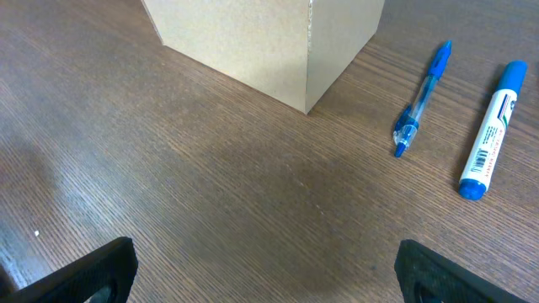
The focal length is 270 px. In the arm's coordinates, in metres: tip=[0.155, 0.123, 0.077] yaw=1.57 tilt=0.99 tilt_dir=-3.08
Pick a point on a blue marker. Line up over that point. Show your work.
Blue marker: pixel (476, 177)
Spot straight below the gripper: (281, 281)
Offset right in the picture: about 0.131 m
Offset up in the picture: about 0.060 m
Picture right, in the arm's axes = (cos(yaw), sin(yaw)) = (cos(1.57), sin(1.57)) = (0.001, 1.000)
Picture up, in the arm's axes = (-sin(yaw), cos(yaw)) = (-1.000, 0.001)
Move = offset right * picture right + offset up * picture up = 0.131 * (0.001, 1.000) + 0.060 * (-1.000, 0.001) = (-0.060, 0.131) m
New position = tip + move = (0.155, 0.123) + (-0.060, 0.131) = (0.095, 0.254) m
Length of the move = sqrt((-0.060)^2 + 0.131^2) = 0.144 m
Lined up to begin with (within 0.02 m)? 0.144 >= 0.02, so no
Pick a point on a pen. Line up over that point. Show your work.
Pen: pixel (407, 125)
Spot straight below the gripper: (281, 281)
Offset right in the picture: about 0.101 m
Offset up in the picture: about 0.110 m
Picture right, in the arm's axes = (cos(yaw), sin(yaw)) = (cos(1.57), sin(1.57)) = (0.001, 1.000)
Picture up, in the arm's axes = (-sin(yaw), cos(yaw)) = (-1.000, 0.001)
Move = offset right * picture right + offset up * picture up = 0.101 * (0.001, 1.000) + 0.110 * (-1.000, 0.001) = (-0.110, 0.101) m
New position = tip + move = (0.155, 0.123) + (-0.110, 0.101) = (0.045, 0.224) m
Length of the move = sqrt((-0.110)^2 + 0.101^2) = 0.149 m
Lined up to begin with (within 0.02 m)? 0.149 >= 0.02, so no
